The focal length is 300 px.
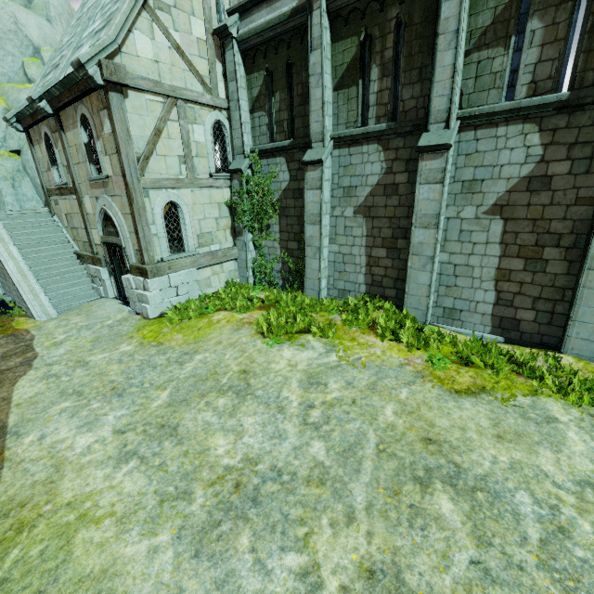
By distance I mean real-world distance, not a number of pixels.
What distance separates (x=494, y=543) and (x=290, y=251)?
993cm

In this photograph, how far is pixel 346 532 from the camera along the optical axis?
3604 millimetres

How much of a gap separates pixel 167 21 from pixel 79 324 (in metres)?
10.4

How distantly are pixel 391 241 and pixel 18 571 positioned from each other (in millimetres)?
9870

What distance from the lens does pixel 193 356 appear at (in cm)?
804

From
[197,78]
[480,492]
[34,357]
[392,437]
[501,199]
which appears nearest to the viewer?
[480,492]

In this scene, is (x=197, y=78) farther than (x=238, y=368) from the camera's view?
Yes

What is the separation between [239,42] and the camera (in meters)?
10.5

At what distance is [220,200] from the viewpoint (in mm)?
12078

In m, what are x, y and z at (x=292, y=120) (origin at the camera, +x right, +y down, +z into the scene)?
(-0.15, -6.36, 10.68)

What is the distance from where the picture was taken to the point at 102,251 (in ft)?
39.3

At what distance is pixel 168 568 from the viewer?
349cm

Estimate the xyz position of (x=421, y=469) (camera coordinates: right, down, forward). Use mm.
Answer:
(1768, 2439, 4207)

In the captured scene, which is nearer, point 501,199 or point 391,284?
point 501,199

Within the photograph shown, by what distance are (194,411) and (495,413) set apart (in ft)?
18.2

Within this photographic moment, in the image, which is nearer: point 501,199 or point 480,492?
point 480,492

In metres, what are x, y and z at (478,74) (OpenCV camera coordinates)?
(4.38, -5.37, 7.18)

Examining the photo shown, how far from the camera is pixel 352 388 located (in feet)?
19.7

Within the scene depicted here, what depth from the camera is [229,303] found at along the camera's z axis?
1028cm

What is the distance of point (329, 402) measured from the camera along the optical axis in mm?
5766

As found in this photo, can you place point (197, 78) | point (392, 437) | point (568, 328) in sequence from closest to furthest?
point (392, 437), point (568, 328), point (197, 78)

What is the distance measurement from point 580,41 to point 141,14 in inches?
440

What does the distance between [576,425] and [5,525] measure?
859cm
